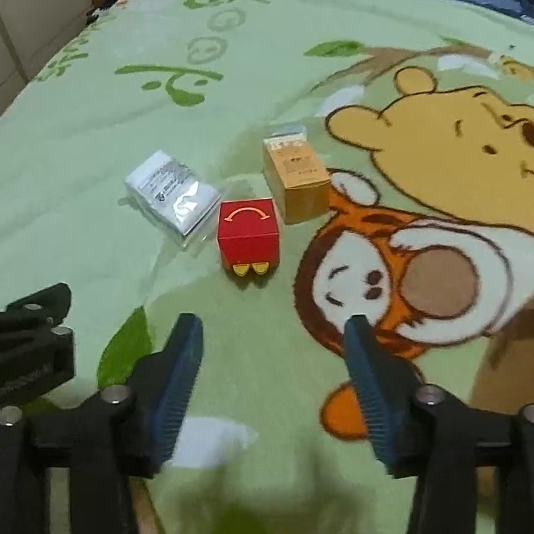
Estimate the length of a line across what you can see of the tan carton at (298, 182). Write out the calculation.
Real size: about 9.4 cm
Edge pixels: (280, 134), (313, 218)
Apparent size = sqrt((313 - 280)^2 + (218 - 134)^2) = 90 px
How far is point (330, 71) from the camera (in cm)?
51.0
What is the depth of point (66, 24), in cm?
119.5
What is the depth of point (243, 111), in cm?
46.5
